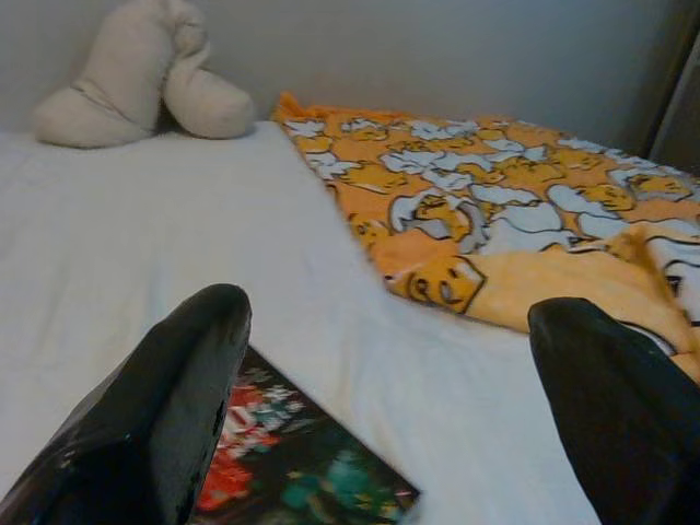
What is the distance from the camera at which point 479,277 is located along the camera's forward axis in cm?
50.1

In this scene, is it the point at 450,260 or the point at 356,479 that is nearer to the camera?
the point at 356,479

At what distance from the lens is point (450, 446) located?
34.2cm

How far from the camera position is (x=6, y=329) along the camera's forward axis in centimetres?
42.6

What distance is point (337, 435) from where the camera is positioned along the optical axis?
0.33m

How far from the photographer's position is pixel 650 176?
2.921ft

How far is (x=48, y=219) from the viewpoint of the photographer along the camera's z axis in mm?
636

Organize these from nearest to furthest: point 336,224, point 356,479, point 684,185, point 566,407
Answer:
point 566,407, point 356,479, point 336,224, point 684,185

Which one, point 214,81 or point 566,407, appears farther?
point 214,81

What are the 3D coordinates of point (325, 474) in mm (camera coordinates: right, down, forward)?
(-19, 142, 301)

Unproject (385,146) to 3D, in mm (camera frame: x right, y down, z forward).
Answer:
(70, -264, 993)

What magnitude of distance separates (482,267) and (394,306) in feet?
0.39

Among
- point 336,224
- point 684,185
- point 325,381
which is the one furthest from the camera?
point 684,185

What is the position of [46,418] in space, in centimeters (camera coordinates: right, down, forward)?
(-23.6, 11.8, 34.1)

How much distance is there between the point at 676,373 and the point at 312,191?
72.3 centimetres

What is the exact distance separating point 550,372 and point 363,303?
40.2 centimetres

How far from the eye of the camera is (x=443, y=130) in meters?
1.15

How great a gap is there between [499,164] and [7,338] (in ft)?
2.77

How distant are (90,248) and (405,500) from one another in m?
0.50

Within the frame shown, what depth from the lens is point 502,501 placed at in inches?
12.13

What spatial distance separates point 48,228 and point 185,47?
55.3 centimetres

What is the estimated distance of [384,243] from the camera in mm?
581

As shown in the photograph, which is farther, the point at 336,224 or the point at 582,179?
the point at 582,179
